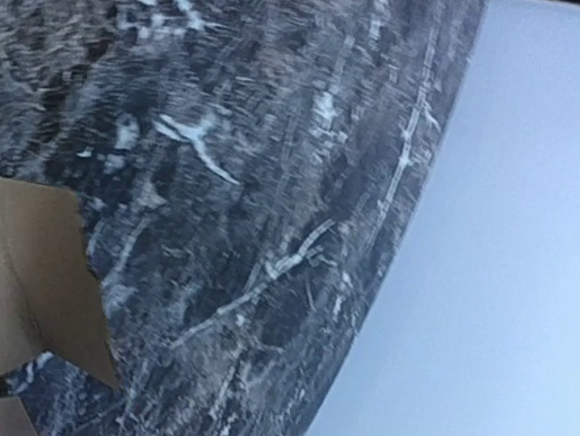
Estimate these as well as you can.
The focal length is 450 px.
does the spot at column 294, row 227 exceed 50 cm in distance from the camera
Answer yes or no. No.
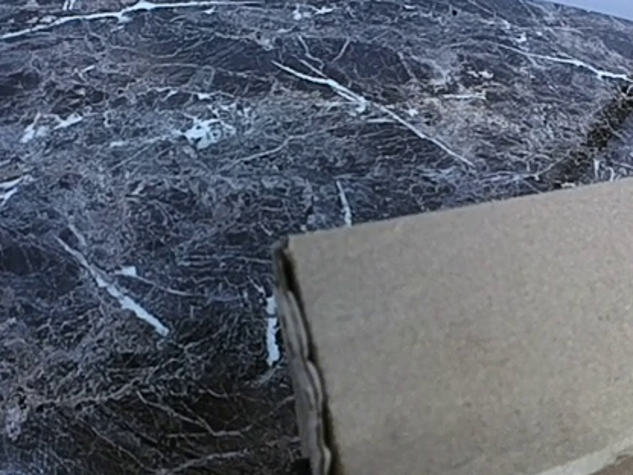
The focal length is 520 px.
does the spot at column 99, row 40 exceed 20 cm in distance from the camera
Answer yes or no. Yes.
